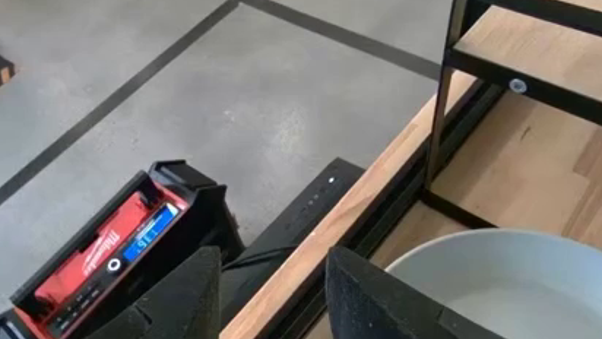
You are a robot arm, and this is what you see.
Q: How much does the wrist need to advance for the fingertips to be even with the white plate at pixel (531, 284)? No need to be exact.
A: 16 centimeters
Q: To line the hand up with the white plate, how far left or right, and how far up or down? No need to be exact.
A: right: 17 centimeters, then down: 10 centimeters
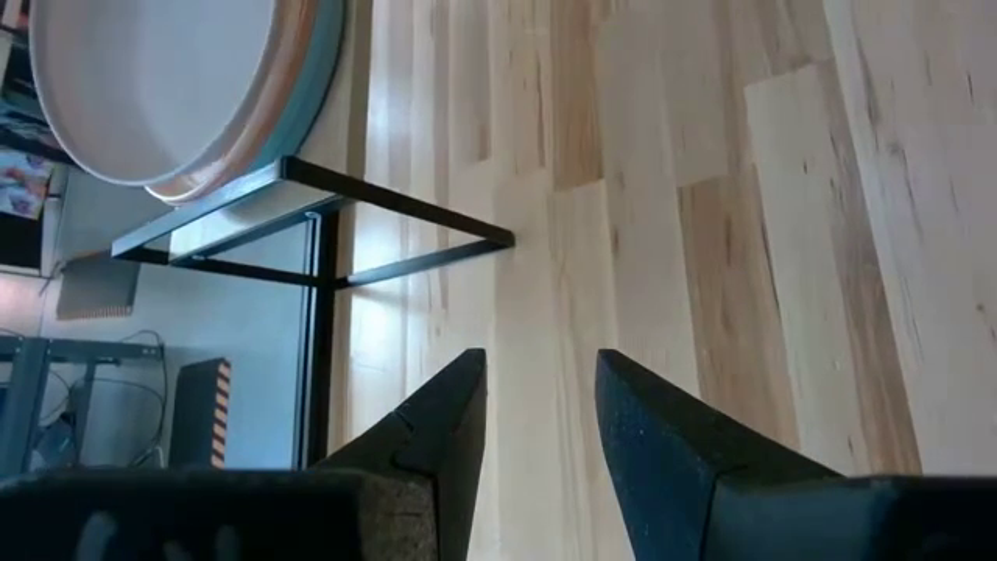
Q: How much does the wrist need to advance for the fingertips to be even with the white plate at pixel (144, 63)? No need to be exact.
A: 25 centimeters
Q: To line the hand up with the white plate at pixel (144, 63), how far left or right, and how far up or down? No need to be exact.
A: left: 24 centimeters, then up: 8 centimeters
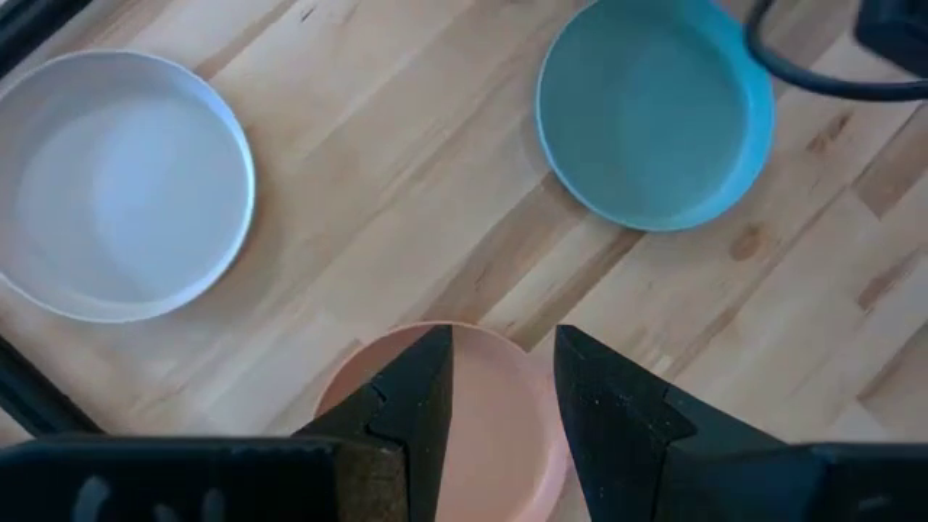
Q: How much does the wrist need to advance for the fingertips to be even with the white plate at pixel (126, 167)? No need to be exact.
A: 24 centimeters
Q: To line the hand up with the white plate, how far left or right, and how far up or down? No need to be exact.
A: left: 26 centimeters, then up: 1 centimeter
